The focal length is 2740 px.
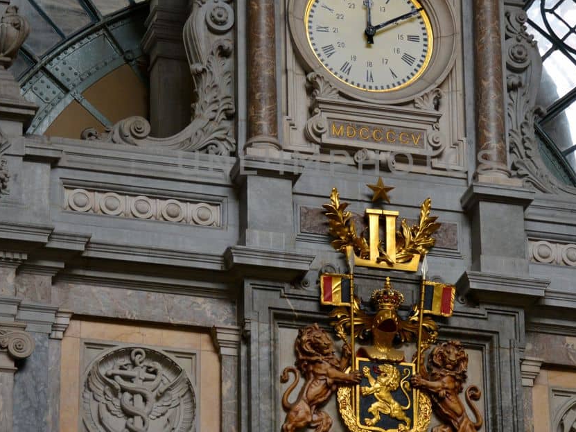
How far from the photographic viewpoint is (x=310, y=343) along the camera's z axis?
3002 cm

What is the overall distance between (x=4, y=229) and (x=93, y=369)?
72.4 inches

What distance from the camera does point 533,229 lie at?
3139cm

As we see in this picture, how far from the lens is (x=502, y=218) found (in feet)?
102

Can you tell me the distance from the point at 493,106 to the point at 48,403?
6360 millimetres

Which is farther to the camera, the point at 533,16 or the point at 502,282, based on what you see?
the point at 533,16

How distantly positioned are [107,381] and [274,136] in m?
3.40

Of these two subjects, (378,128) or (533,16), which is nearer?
(378,128)

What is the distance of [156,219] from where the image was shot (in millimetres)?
30349

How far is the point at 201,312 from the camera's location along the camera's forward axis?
30.2 meters

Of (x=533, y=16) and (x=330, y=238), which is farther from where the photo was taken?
(x=533, y=16)

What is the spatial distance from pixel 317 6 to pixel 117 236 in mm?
3974

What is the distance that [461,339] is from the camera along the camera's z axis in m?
30.6

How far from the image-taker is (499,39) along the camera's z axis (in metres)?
32.1

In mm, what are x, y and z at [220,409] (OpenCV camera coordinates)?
(-729, 2097, 29833)

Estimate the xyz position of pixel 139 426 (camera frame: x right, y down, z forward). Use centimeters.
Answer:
(-160, 226, 2962)

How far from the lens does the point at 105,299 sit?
2994 cm

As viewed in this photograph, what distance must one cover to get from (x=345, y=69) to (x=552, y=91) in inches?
263

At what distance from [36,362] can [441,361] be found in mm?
4494

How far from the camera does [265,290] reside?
30.1m

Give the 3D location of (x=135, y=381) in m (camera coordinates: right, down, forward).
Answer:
(-1.65, 1.79, 29.83)
